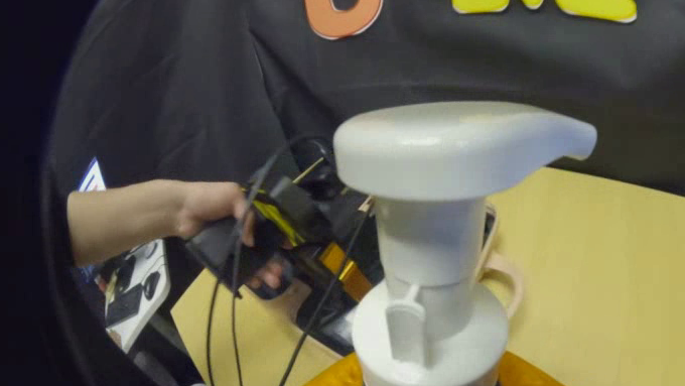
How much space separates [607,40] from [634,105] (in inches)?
6.25

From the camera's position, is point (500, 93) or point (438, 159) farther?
point (500, 93)

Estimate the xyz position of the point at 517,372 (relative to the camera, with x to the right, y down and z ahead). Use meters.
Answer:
(0.061, 0.075, 0.091)

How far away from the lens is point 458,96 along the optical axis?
27.53 inches

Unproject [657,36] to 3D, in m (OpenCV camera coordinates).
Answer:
(0.502, -0.344, 0.311)

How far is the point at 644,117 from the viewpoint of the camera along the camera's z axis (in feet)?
1.423

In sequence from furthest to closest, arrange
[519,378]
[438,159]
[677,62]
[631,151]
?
[631,151]
[677,62]
[519,378]
[438,159]

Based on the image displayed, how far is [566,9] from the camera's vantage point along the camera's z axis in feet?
1.335

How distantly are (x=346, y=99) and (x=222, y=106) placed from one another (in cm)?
37.3

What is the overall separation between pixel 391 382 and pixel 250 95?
92.1 centimetres

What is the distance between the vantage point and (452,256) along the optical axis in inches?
2.39

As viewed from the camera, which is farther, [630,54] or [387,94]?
[387,94]

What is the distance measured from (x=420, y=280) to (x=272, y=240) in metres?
0.274

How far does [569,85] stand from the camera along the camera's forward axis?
51.3 cm

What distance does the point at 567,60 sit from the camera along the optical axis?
482 millimetres

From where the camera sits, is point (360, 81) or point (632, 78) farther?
point (360, 81)

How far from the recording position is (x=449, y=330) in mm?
72

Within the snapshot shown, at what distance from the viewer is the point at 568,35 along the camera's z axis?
448 millimetres

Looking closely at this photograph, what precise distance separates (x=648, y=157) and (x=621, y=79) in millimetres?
213

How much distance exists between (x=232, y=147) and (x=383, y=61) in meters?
0.529

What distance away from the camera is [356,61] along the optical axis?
2.493 feet

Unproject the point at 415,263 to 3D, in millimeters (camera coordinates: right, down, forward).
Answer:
(14, 16, 63)

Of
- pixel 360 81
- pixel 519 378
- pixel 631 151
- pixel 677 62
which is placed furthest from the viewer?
pixel 360 81
